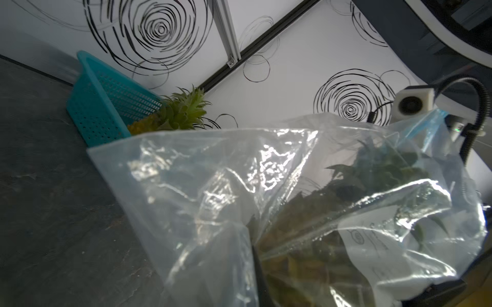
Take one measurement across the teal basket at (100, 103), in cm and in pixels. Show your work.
Physical size ~ 16.3 cm
Edge pixels: (83, 138), (122, 74)
Apparent size = sqrt((122 - 83)**2 + (138 - 74)**2) = 75 px
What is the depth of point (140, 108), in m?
0.510
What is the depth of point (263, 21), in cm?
67.8
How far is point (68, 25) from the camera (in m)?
0.342
